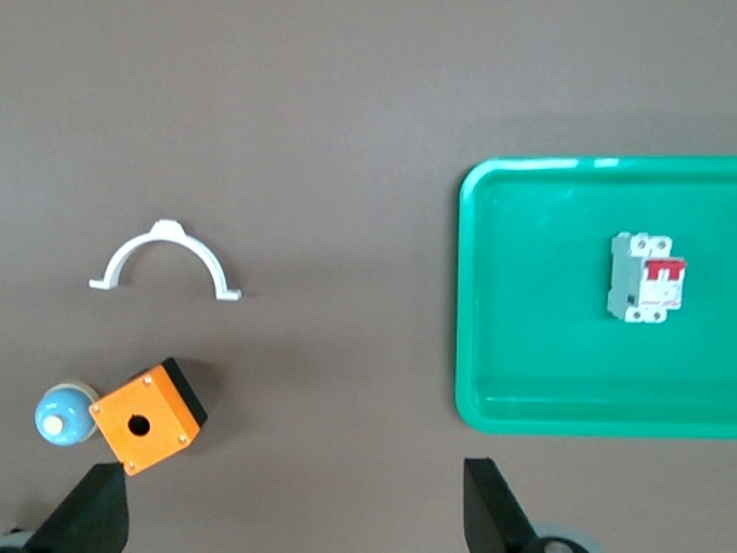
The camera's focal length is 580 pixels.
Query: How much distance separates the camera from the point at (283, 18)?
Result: 21.2 in
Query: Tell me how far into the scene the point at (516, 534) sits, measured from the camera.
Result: 4.6 in
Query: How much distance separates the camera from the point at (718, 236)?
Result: 22.2 in
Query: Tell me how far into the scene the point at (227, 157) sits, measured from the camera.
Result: 21.9 in
